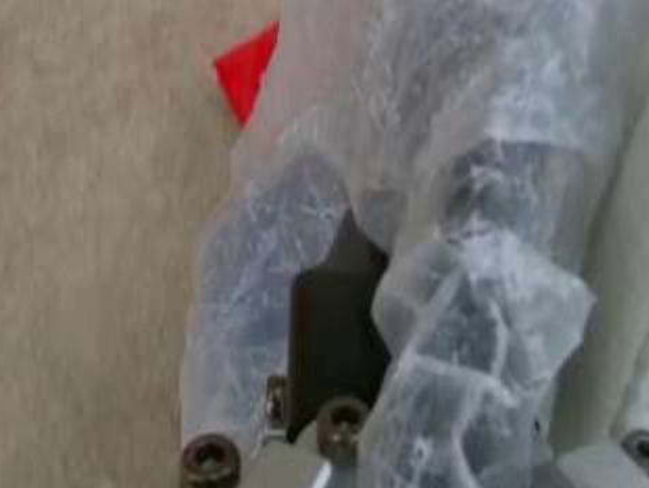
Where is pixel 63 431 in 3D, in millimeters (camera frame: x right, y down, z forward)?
(-147, 79, 378)

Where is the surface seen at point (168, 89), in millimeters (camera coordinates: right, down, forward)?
(-100, -74, 434)

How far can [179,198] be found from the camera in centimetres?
41.8

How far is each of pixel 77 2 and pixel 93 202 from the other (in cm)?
10.5

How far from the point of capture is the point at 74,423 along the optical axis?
1.244ft

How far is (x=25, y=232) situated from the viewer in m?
0.400

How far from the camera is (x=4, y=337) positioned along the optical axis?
384mm

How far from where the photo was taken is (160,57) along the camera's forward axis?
439 mm

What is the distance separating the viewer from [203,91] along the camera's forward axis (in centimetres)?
43.7

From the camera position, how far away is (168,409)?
0.388m

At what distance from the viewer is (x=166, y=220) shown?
413mm

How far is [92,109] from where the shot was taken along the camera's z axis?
42.4cm

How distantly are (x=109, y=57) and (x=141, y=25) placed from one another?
2.7 centimetres

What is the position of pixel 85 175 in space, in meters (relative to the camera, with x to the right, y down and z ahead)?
(-0.146, -0.031, 0.413)
